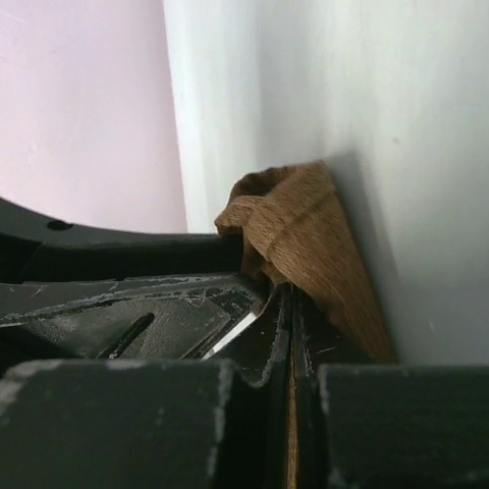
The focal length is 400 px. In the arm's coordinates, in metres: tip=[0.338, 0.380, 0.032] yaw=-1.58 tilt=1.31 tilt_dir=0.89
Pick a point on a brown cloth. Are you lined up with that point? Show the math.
Brown cloth: pixel (285, 209)
Where the gripper would land, going straight down: (291, 286)
Gap right in the picture ≈ 0.012 m
Gap up in the picture ≈ 0.031 m
Picture right, in the arm's axes = (cos(yaw), sin(yaw)) = (cos(-1.58), sin(-1.58)) = (-0.009, -1.000)
Picture up, in the arm's axes = (-sin(yaw), cos(yaw)) = (1.000, -0.009)
Move = gap right * picture right + gap up * picture up = 0.012 * (-0.009, -1.000) + 0.031 * (1.000, -0.009) = (0.031, -0.012) m
Goal = tip + move = (0.338, 0.380) + (0.031, -0.012) = (0.369, 0.368) m
Distance to move = sqrt(0.031^2 + (-0.012)^2) = 0.033 m
Lined up (within 0.02 m)? 0.033 >= 0.02, so no
